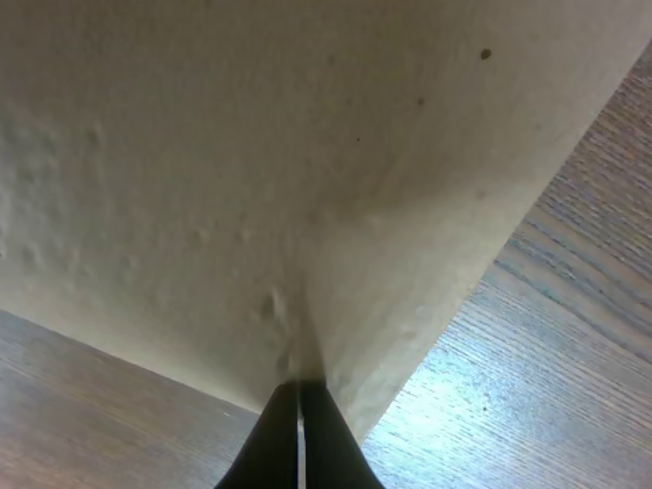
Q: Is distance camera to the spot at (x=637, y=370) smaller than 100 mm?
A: no
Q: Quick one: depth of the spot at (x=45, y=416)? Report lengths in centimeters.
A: 23.3 cm
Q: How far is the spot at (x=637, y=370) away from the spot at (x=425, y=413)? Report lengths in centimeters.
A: 9.6 cm
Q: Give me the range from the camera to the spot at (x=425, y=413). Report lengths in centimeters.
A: 22.0 cm
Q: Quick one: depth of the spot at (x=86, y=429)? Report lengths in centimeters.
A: 23.6 cm
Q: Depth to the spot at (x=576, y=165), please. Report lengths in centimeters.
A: 17.2 cm
